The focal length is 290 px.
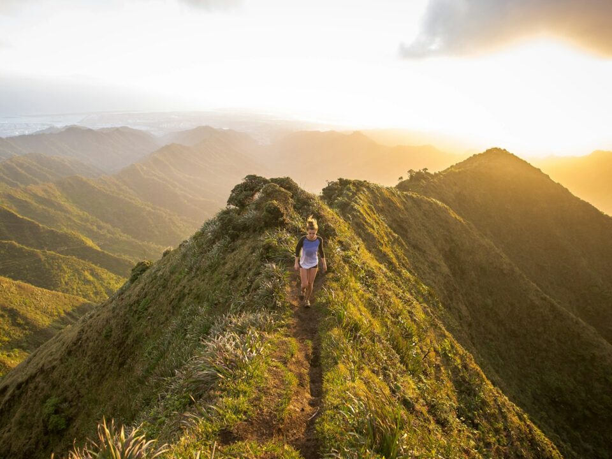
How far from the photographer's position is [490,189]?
49.2 metres

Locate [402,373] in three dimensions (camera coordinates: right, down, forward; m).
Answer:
(2.94, 4.39, 8.75)

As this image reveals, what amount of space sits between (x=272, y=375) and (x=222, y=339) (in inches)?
63.8

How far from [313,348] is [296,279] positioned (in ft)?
9.64

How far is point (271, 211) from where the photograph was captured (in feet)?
44.6

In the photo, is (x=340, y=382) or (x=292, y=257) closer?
(x=340, y=382)

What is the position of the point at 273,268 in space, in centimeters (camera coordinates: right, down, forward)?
(-117, 140, 1027)

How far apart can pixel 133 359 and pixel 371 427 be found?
449 inches

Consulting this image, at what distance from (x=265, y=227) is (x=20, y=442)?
51.6 ft

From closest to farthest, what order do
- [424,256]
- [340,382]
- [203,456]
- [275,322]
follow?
[203,456] < [340,382] < [275,322] < [424,256]

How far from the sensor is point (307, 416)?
582 cm

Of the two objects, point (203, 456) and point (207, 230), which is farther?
point (207, 230)

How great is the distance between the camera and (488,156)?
61.7 m

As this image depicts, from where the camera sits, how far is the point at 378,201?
89.0ft

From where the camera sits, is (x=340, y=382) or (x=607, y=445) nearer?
(x=340, y=382)

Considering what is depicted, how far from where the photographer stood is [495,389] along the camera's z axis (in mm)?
13906

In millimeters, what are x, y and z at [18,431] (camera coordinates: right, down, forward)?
(-14139, 9965, 14164)

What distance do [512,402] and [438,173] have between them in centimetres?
4176

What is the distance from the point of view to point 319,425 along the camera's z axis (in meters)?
5.54

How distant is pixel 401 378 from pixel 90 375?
14.5 m

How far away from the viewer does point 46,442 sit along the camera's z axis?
13.0 m

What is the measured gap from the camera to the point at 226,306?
10.2 m

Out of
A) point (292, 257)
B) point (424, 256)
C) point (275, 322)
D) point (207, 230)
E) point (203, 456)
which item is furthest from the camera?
point (424, 256)
